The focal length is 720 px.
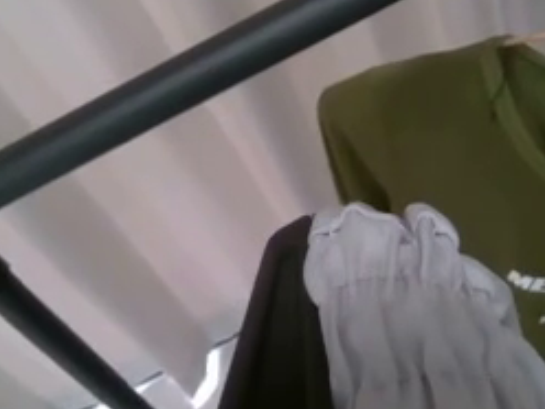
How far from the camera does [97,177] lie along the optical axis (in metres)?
1.22

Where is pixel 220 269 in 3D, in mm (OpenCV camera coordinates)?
(-106, 135, 1454)

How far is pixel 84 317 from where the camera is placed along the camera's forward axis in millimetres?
1363

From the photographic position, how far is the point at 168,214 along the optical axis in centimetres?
132.4

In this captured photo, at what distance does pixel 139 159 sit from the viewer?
1.22m

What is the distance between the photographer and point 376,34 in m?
1.18

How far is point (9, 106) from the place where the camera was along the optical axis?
1.10m

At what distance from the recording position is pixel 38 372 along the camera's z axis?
4.920 feet

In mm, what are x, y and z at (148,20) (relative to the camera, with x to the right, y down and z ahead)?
(-182, -267, 1065)

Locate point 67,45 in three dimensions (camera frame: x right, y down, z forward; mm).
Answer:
(-300, -230, 1054)

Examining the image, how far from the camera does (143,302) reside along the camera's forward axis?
1.41 m

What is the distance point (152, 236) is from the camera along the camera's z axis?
4.448ft
